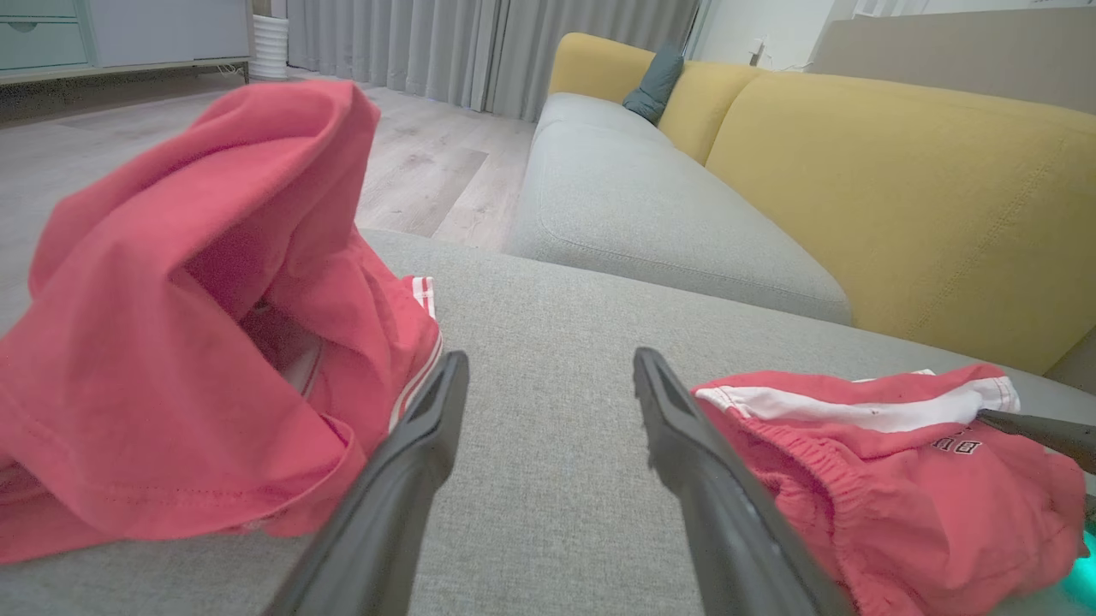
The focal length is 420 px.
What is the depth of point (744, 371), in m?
0.322
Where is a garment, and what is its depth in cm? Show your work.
Position in the image: (207, 268)
Edges: (190, 128), (228, 531)
Size in the image = sqrt((228 - 190)^2 + (531 - 128)^2) = 405 px
Physical size ≈ 13.9 cm
Depth = focal length * physical size / size in the image = 420 * 13.9 / 405 = 14.4 cm
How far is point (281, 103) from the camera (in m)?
0.138
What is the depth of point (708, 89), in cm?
163.2
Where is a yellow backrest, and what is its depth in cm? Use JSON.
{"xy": [926, 182], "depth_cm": 62.9}
